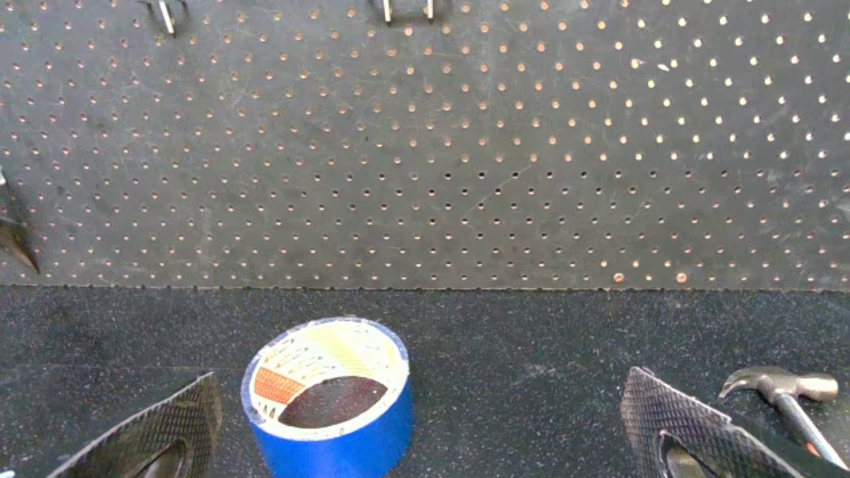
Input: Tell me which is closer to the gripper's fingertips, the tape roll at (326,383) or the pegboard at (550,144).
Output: tape roll
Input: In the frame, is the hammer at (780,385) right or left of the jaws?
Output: right
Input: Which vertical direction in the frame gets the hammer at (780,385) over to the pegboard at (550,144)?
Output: up
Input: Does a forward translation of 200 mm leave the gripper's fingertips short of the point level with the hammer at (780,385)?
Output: no
